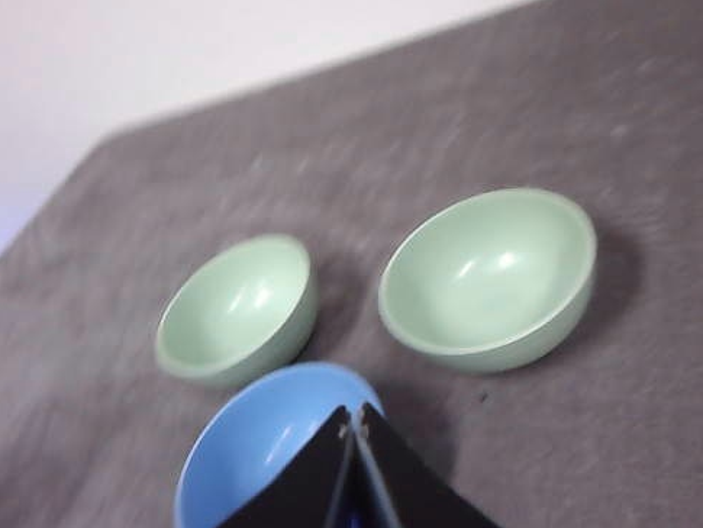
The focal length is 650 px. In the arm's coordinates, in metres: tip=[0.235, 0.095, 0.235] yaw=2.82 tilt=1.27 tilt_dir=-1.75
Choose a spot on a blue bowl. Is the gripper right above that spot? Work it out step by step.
Blue bowl: at (254, 453)
Where the gripper would land: below the picture
Error right in the picture ~ -0.159 m
Error up in the picture ~ 0.177 m
Picture right, in the arm's axes = (cos(yaw), sin(yaw)) = (cos(2.82), sin(2.82)) = (-0.949, 0.316)
Picture up, in the arm's axes = (-sin(yaw), cos(yaw)) = (-0.316, -0.949)
Move = error right * picture right + error up * picture up = -0.159 * (-0.949, 0.316) + 0.177 * (-0.316, -0.949) = (0.095, -0.218) m
New position = tip + move = (0.235, 0.095) + (0.095, -0.218) = (0.330, -0.123) m
Length of the move = sqrt(0.095**2 + (-0.218)**2) = 0.238 m
Lined up (within 0.02 m)? 0.238 >= 0.02, so no
